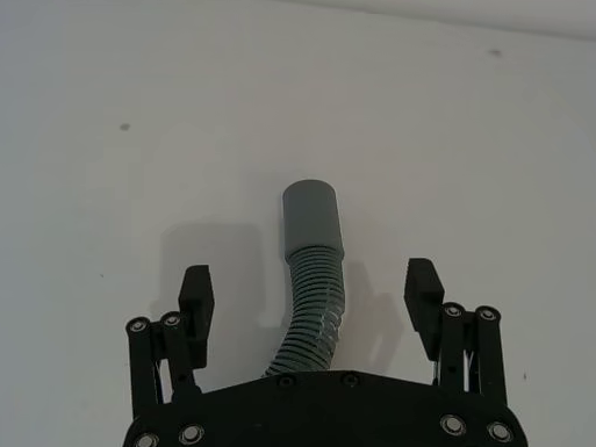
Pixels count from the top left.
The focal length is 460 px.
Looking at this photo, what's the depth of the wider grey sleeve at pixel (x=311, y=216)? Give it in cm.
21.5 centimetres
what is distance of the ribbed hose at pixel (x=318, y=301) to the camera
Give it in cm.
19.2 centimetres
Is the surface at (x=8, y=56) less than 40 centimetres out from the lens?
yes
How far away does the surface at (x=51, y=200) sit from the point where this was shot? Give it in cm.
24.7 centimetres
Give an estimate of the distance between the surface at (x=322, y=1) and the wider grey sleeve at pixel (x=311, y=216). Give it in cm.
20.4 centimetres
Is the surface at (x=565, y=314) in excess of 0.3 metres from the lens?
no
